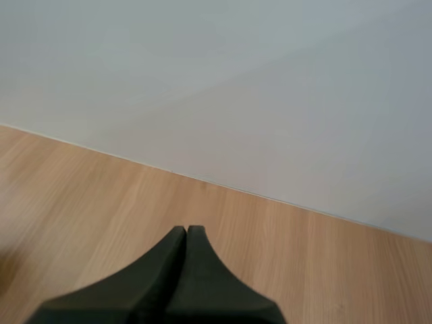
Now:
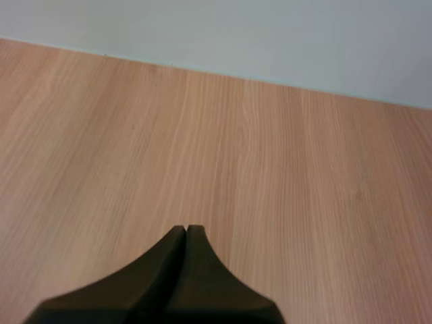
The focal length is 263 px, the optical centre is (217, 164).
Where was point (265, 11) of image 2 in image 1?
[284, 169]
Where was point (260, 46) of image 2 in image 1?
[280, 184]
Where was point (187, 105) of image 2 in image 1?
[225, 219]
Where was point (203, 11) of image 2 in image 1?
[243, 163]
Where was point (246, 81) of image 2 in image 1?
[269, 201]
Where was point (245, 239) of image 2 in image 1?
out of view
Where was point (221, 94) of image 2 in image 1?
[249, 211]
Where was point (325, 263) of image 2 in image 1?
out of view
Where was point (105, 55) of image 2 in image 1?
[172, 171]
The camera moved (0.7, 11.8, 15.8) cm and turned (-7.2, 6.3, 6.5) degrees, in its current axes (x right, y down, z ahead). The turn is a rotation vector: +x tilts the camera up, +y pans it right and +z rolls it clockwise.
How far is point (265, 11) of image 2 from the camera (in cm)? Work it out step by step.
In image 1: (284, 169)
Lens distortion: small
Corrected for the turn = (284, 169) rotated by (7.2, -6.3, -6.5) degrees = (253, 130)
Shift in y = 130 - 11 = 119 px
Pixels from centre = 130 - 164 = -34 px
Depth = (focal length * move down - pixels from centre * move ahead) / shift = (263 * 11.8 - (-34) * 15.8) / 119 = (3103.4 - (-537.2)) / 119 = 3640.6 / 119 = 30.6 cm
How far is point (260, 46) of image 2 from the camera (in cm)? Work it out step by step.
In image 1: (280, 184)
Lens distortion: small
Corrected for the turn = (280, 184) rotated by (7.2, -6.3, -6.5) degrees = (250, 145)
Shift in y = 145 - 46 = 99 px
Pixels from centre = 145 - 164 = -19 px
Depth = (focal length * move down - pixels from centre * move ahead) / shift = (263 * 11.8 - (-19) * 15.8) / 99 = (3103.4 - (-300.2)) / 99 = 3403.6 / 99 = 34.4 cm
